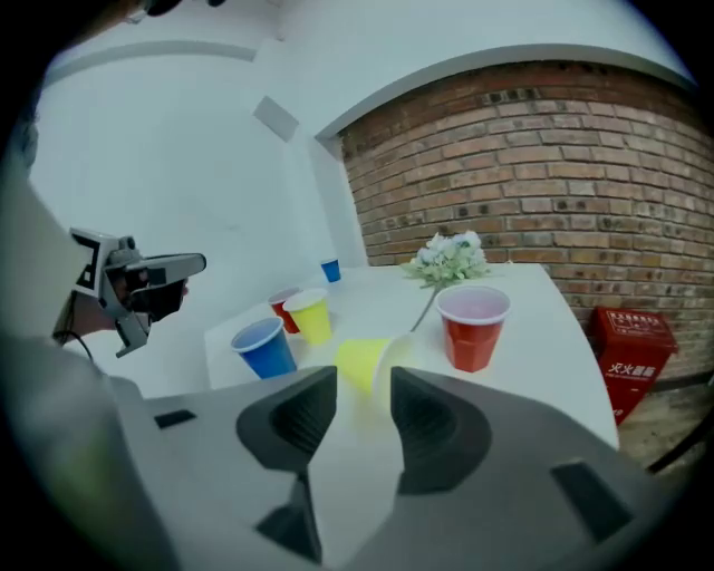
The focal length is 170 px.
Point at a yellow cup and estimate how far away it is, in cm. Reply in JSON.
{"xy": [314, 316], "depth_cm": 24.3}
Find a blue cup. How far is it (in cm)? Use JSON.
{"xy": [264, 349], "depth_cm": 16.4}
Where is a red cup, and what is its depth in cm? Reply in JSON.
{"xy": [474, 325], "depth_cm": 12.3}
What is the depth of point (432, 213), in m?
0.637
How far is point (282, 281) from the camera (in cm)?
72.8
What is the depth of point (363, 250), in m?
0.923
